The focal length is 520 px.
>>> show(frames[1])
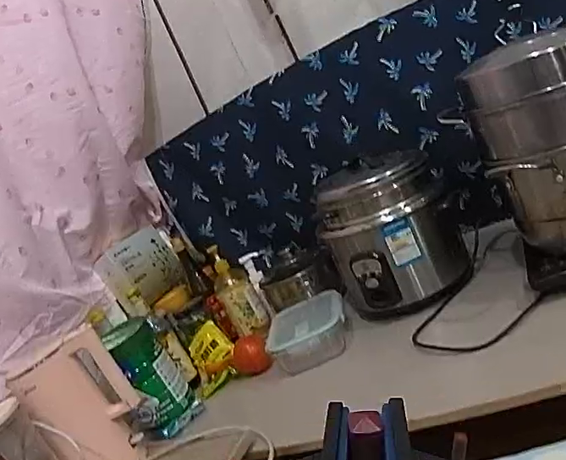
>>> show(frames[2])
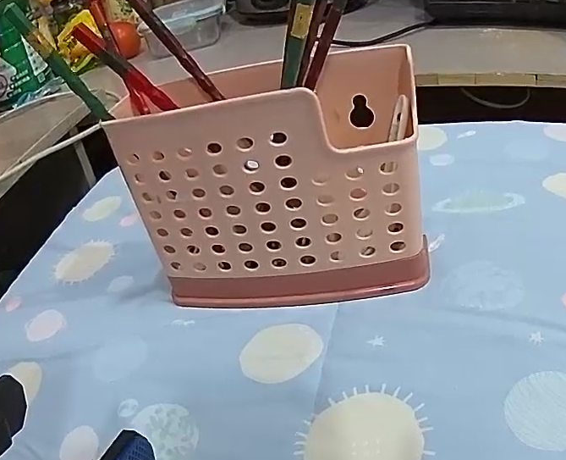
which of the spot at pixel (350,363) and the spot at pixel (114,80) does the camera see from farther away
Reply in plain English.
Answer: The spot at pixel (114,80).
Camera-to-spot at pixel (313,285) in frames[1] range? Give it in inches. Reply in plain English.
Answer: Estimated at 44.4 in.
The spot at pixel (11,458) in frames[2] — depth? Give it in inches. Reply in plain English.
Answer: It's about 11.3 in away.
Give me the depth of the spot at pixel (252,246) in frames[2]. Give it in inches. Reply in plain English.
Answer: Roughly 13.0 in.
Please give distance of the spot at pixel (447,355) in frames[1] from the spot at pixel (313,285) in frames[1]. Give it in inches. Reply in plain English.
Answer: I get 17.6 in.
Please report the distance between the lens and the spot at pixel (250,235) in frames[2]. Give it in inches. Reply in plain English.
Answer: Maybe 12.8 in.
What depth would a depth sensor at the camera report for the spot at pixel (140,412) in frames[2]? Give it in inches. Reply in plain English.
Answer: It's about 11.8 in away.
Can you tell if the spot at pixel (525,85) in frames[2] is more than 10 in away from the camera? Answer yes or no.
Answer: Yes
